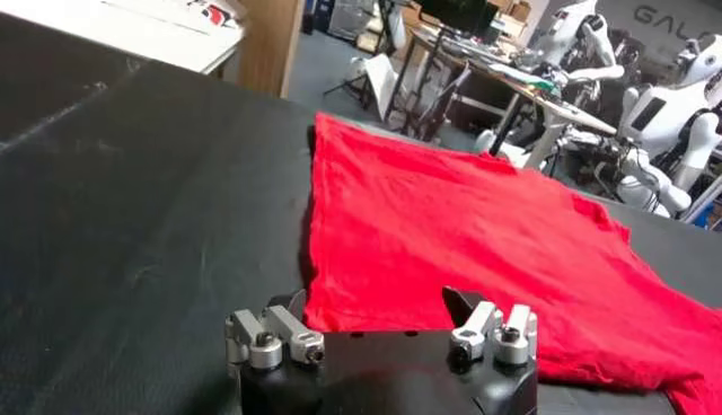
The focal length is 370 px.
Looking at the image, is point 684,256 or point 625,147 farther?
point 625,147

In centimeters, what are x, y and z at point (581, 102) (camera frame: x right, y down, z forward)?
(176.5, -85.4, 294.9)

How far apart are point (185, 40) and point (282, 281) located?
2.092ft

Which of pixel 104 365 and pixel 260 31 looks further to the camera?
pixel 260 31

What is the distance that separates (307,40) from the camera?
503.5cm

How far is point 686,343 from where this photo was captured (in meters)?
0.386

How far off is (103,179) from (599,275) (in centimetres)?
53.3

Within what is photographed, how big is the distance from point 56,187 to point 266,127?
9.68 inches

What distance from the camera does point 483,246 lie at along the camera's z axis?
41.0cm

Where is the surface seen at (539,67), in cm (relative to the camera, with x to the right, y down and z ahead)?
(131.2, -104.0, 270.8)

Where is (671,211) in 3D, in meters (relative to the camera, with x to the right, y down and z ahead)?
(1.379, 0.012, 1.631)

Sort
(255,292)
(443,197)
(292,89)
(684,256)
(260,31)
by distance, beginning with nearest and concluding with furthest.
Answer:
(255,292) → (443,197) → (684,256) → (260,31) → (292,89)

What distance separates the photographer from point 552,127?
1707 millimetres

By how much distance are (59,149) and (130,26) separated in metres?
0.470

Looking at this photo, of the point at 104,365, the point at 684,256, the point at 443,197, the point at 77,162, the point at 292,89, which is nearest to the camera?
the point at 104,365

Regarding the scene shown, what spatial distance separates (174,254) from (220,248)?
32 millimetres

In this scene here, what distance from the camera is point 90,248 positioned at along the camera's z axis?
23.9cm

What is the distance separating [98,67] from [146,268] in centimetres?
36.4

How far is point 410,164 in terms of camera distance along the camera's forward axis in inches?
20.90

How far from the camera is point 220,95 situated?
51.7cm

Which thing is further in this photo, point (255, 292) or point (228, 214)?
point (228, 214)

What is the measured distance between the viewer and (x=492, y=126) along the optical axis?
390.3 centimetres

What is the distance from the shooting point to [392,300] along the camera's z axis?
0.291m
